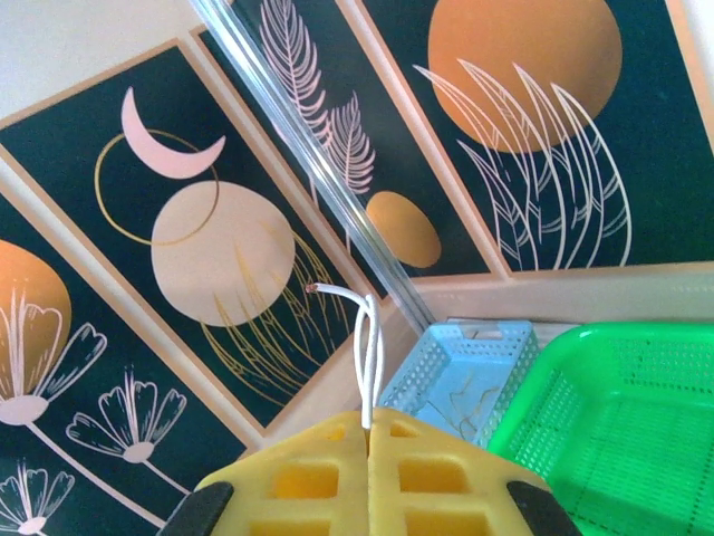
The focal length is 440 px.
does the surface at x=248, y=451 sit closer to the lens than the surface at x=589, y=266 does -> No.
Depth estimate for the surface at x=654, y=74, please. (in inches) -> 16.9 inches.
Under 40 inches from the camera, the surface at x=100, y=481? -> Yes.
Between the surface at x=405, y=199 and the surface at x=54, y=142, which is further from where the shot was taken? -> The surface at x=405, y=199.
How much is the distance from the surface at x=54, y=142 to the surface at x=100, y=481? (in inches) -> 19.7 inches.
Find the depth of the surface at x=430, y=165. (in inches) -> 27.6 inches.
